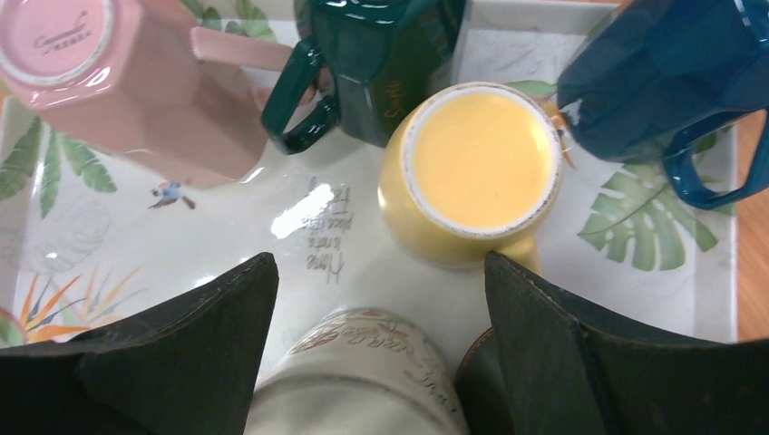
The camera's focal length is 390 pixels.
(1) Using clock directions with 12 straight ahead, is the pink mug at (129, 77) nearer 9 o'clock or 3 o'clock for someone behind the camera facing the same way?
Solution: 9 o'clock
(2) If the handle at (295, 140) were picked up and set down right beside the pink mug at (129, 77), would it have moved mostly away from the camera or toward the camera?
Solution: toward the camera
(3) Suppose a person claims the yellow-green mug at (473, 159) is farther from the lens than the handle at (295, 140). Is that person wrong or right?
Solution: wrong
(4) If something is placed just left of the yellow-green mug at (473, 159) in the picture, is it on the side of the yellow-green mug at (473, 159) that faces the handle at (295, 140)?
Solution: yes
